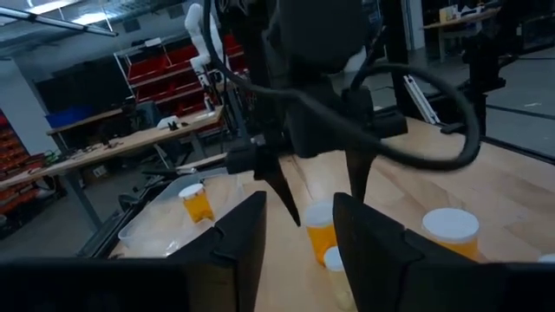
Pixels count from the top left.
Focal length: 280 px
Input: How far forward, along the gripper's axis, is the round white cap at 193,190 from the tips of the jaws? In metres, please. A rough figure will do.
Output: About 0.35 metres.
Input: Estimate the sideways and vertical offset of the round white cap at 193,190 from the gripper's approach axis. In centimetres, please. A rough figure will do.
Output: You'd move 16 centimetres to the left and 17 centimetres down.
